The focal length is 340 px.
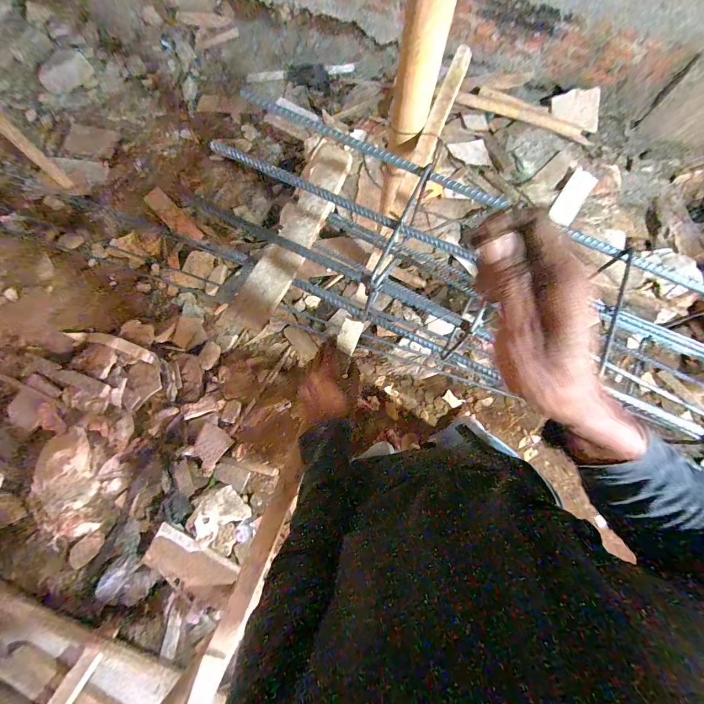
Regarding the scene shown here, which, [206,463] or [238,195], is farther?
[238,195]

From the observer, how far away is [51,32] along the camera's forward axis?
172.8 centimetres

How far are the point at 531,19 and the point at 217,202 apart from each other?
1595 mm

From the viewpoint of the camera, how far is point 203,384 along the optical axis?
1.456 metres

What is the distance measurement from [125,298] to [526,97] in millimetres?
1993

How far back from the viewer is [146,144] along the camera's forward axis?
174.3cm

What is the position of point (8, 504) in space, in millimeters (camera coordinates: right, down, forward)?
(-1354, 600, 1319)

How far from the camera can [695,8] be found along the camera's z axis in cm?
122.1

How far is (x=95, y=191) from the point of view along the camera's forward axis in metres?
1.653

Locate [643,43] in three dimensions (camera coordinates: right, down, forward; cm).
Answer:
(118.5, -125.2, 136.3)

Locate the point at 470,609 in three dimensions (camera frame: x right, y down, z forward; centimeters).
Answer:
(12.4, 26.9, 35.0)

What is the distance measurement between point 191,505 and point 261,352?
0.657 meters

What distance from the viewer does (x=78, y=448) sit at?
1.288 meters

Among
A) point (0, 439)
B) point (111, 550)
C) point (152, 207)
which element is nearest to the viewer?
point (111, 550)

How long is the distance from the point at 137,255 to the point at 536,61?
2.034 meters

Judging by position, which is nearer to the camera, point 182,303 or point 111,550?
point 111,550

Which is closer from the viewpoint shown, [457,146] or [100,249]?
[457,146]

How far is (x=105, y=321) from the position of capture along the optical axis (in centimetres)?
147.2

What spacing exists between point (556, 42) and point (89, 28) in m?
2.307

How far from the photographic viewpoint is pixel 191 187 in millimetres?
1668

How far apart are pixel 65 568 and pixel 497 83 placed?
2544 millimetres

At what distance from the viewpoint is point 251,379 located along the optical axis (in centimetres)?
144.0

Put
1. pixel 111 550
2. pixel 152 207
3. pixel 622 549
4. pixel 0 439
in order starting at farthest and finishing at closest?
pixel 152 207 → pixel 0 439 → pixel 111 550 → pixel 622 549
